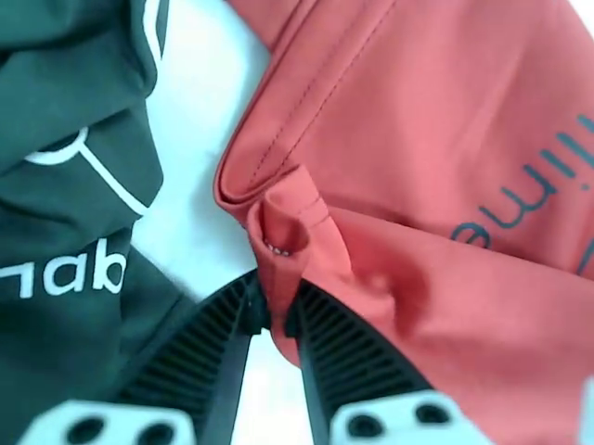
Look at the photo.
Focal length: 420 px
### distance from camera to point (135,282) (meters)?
0.144 meters

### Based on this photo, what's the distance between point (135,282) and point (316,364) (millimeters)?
78 millimeters

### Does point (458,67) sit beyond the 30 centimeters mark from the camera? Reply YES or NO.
NO

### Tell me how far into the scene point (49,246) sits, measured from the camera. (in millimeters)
119 millimeters

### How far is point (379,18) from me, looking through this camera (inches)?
5.4 inches

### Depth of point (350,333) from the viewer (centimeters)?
10.1 centimeters

